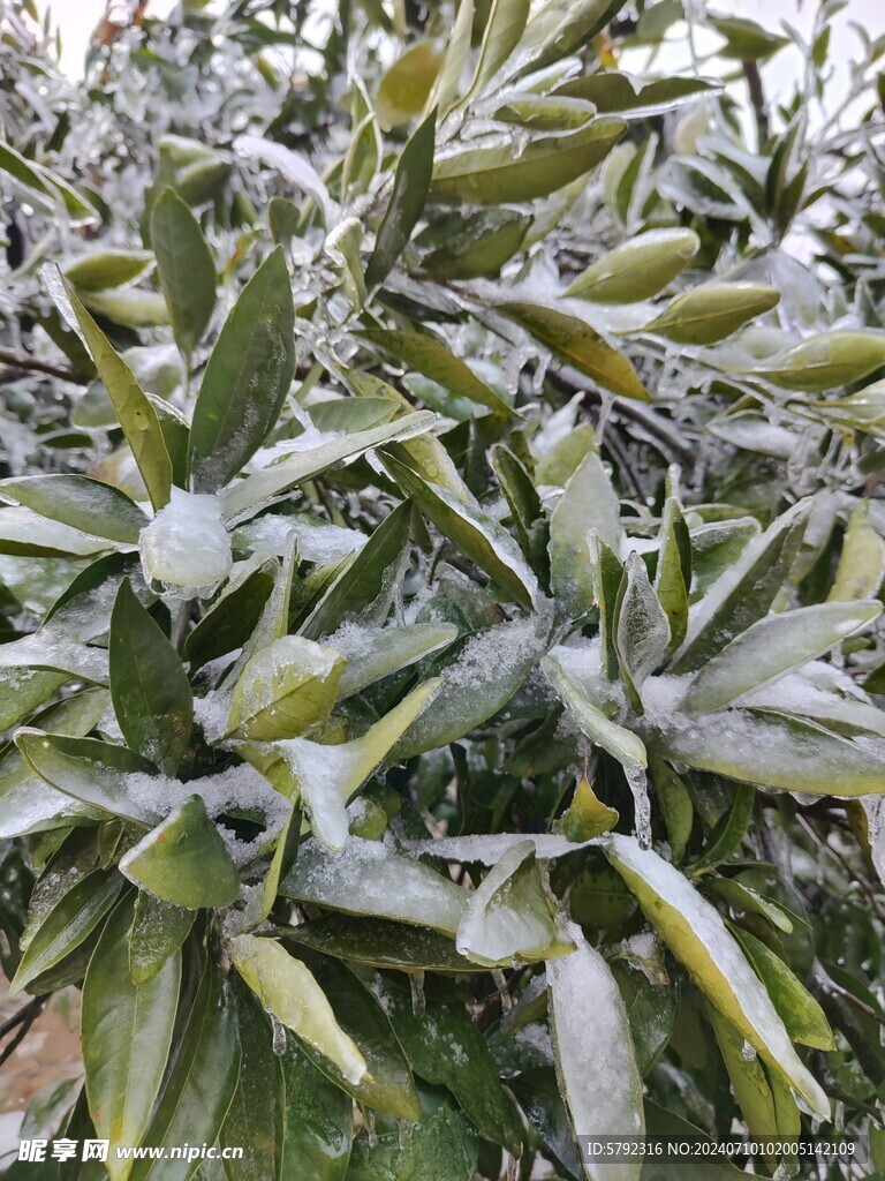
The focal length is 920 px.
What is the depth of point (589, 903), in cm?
39.5
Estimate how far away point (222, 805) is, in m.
0.303
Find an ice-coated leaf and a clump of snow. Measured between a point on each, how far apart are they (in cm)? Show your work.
Ice-coated leaf: pixel (713, 960), depth ~ 27.2 cm
Clump of snow: pixel (187, 547), depth ~ 28.0 cm
Offset across the image ~ 20.1 cm
Depth offset = 28.0 - 27.2 = 0.8 cm
Straight-line distance = sqrt(offset across the image**2 + depth offset**2) = sqrt(20.1**2 + 0.8**2) = 20.1 cm
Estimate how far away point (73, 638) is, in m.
0.314
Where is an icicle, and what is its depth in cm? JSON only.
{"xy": [641, 804], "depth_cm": 30.9}
